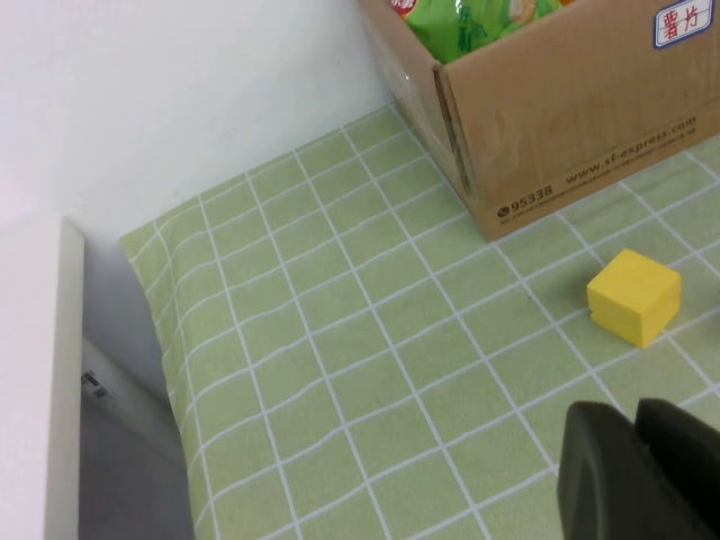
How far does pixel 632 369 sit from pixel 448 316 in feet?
0.394

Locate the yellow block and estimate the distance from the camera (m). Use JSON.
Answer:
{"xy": [635, 296], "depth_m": 0.383}

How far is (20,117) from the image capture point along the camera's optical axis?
0.558 metres

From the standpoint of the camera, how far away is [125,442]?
2.745 ft

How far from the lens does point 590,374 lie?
15.82 inches

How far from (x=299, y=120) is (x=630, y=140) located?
0.976ft

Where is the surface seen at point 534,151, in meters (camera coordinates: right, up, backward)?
(0.113, 0.081, -0.431)

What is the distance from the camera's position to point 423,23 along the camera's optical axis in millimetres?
401

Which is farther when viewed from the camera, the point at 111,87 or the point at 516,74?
the point at 111,87

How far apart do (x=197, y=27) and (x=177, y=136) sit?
0.332 feet

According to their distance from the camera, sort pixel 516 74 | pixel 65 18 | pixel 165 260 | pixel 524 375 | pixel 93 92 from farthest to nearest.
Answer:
pixel 165 260, pixel 93 92, pixel 65 18, pixel 524 375, pixel 516 74

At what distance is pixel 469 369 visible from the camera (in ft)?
1.407

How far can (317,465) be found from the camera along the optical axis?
42.0 cm

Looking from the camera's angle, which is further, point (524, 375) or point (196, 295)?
point (196, 295)

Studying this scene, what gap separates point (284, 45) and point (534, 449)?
1.270 ft

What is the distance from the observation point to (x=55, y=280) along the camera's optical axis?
22.48 inches

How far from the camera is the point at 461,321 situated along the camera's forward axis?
1.490 feet

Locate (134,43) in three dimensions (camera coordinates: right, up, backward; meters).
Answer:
(-0.175, 0.187, -0.541)
